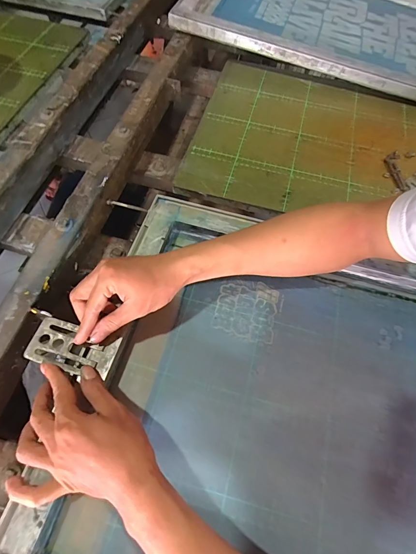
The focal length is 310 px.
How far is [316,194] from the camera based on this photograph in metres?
0.522

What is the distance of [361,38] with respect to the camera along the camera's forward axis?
69.1cm

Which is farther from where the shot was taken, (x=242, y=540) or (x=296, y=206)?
(x=296, y=206)

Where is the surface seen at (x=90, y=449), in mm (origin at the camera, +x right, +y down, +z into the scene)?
(-104, 153, 288)

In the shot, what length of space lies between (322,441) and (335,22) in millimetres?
898

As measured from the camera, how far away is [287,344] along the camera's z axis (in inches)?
16.04

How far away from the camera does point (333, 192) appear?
52.6cm

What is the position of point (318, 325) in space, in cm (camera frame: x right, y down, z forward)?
(15.0, 6.4, 41.8)

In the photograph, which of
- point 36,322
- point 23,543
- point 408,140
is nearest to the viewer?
point 23,543

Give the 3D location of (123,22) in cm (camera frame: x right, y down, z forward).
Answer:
(-18.4, -56.4, 67.4)

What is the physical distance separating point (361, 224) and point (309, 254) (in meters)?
0.072

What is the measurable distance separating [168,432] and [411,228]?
344 millimetres

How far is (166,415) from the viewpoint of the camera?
14.64 inches

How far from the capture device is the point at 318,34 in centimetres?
68.6

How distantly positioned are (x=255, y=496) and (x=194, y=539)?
0.102m

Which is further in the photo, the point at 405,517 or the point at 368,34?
the point at 368,34

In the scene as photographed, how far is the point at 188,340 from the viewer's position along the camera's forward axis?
0.402 metres

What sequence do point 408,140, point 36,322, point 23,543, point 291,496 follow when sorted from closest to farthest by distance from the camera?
point 23,543
point 291,496
point 36,322
point 408,140

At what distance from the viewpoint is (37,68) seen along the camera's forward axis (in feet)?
2.163

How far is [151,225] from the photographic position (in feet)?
1.499

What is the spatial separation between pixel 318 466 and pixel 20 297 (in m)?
0.402

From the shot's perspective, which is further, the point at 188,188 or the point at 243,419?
the point at 188,188

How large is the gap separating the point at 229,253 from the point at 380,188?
338mm
